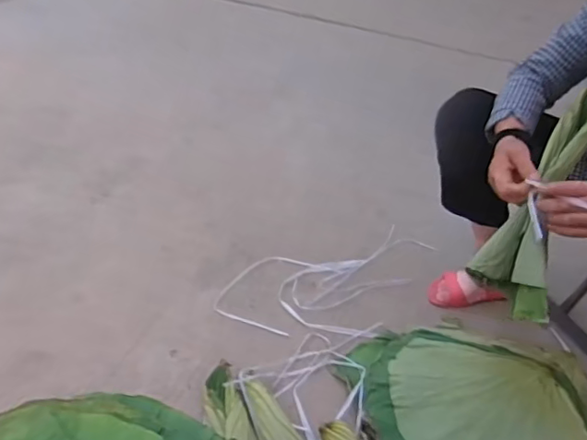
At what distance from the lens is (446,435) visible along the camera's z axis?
1033mm

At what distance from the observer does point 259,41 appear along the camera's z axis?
9.216ft

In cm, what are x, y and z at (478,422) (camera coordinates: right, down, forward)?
(36.0, 39.3, 104.3)

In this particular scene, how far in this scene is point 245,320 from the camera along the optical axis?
134.2 cm

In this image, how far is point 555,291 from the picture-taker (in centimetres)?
137.9

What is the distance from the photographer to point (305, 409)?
1.139 meters

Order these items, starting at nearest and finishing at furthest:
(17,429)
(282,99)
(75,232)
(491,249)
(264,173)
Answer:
(17,429) → (491,249) → (75,232) → (264,173) → (282,99)

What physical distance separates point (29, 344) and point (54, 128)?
3.325 feet

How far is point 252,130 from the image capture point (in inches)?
89.25

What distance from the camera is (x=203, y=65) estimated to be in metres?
2.793

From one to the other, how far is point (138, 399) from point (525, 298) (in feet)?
2.016

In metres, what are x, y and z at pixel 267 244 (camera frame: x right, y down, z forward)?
(-0.067, 0.071, 1.525)

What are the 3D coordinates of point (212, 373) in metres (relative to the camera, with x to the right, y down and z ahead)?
(-0.166, 0.321, 1.162)

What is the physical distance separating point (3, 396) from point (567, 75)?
49.17 inches

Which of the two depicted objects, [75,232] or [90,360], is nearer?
[90,360]

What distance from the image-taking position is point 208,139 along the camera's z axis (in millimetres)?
2151

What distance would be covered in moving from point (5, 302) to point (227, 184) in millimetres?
740

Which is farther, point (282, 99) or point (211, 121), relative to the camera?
point (282, 99)

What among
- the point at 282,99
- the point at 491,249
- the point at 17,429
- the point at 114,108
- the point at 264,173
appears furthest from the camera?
the point at 282,99

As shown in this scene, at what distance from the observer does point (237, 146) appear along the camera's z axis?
6.965ft

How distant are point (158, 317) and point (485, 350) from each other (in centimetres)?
74.4

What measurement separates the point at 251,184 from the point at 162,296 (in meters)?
0.591
